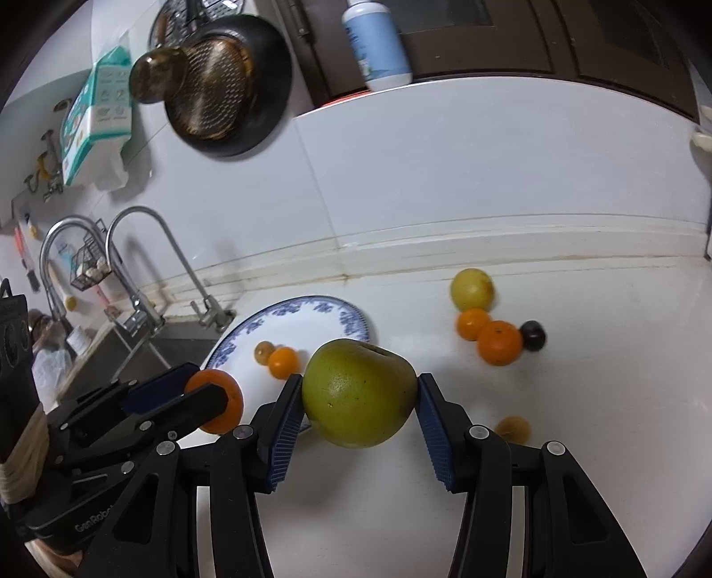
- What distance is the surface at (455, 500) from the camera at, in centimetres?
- About 14.4 centimetres
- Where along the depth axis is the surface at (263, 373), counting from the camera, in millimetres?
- About 292 millimetres
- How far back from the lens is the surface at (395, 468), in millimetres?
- About 177 millimetres
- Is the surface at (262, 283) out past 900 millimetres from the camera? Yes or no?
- No
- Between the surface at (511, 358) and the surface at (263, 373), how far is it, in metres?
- About 0.256 metres
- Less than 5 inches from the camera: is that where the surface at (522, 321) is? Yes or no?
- No
